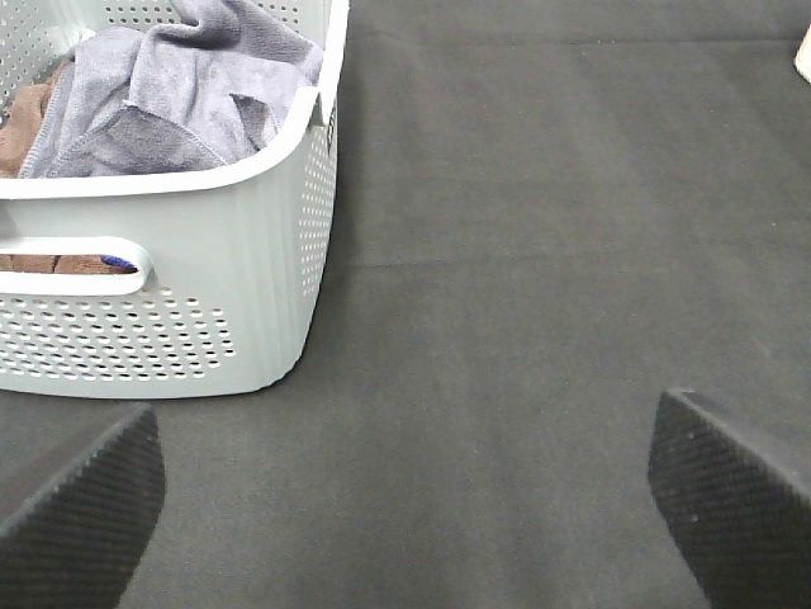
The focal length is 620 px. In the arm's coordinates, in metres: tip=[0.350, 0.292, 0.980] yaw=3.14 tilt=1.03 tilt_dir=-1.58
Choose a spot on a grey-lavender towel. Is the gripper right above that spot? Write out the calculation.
Grey-lavender towel: at (191, 89)
Spot straight below the gripper: below the image
Offset right in the image: about -0.157 m
Offset up in the image: about 0.368 m
Image right, in the arm's axes = (cos(yaw), sin(yaw)) = (cos(3.14), sin(3.14)) = (-1.000, 0.002)
Image up, in the arm's axes = (-sin(yaw), cos(yaw)) = (-0.002, -1.000)
Move = offset right * image right + offset up * image up = -0.157 * (-1.000, 0.002) + 0.368 * (-0.002, -1.000) = (0.156, -0.368) m
Goal = tip + move = (0.350, 0.292) + (0.156, -0.368) = (0.506, -0.076) m
Distance to move = sqrt(0.156^2 + (-0.368)^2) = 0.400 m
Lined up (within 0.02 m)? 0.400 >= 0.02, so no
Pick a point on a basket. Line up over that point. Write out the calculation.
Basket: at (229, 254)
Spot straight below the gripper: below the image
Offset right in the image: about -0.075 m
Offset up in the image: about 0.136 m
Image right, in the arm's axes = (cos(yaw), sin(yaw)) = (cos(3.14), sin(3.14)) = (-1.000, 0.002)
Image up, in the arm's axes = (-sin(yaw), cos(yaw)) = (-0.002, -1.000)
Move = offset right * image right + offset up * image up = -0.075 * (-1.000, 0.002) + 0.136 * (-0.002, -1.000) = (0.075, -0.136) m
Goal = tip + move = (0.350, 0.292) + (0.075, -0.136) = (0.425, 0.156) m
Distance to move = sqrt(0.075^2 + (-0.136)^2) = 0.155 m
Lined up to begin with (within 0.02 m)? 0.155 >= 0.02, so no
